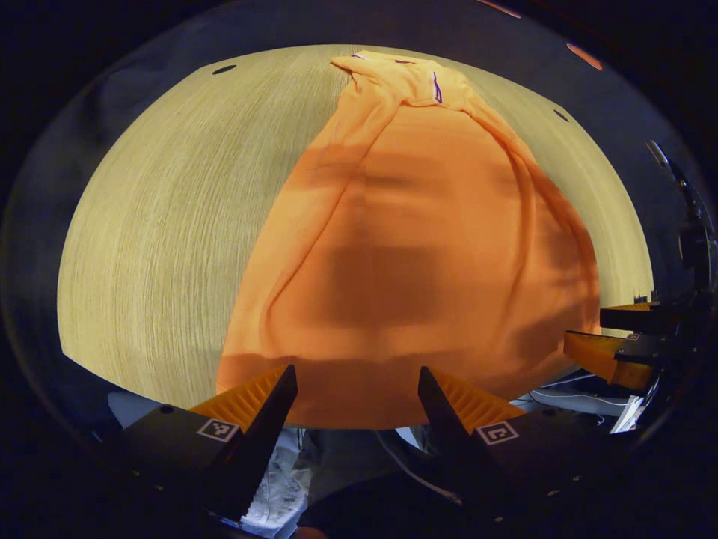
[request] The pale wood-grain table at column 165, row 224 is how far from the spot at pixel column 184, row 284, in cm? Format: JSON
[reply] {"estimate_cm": 7.1}
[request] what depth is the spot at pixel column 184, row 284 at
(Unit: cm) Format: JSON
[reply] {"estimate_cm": 16.0}
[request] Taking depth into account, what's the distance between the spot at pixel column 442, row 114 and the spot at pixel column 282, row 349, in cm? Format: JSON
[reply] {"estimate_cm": 33.6}
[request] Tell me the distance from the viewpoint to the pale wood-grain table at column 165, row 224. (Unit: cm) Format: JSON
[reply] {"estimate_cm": 16.6}
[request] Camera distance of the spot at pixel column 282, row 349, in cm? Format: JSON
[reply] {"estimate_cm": 15.6}
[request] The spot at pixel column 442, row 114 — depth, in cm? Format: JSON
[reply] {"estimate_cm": 22.8}
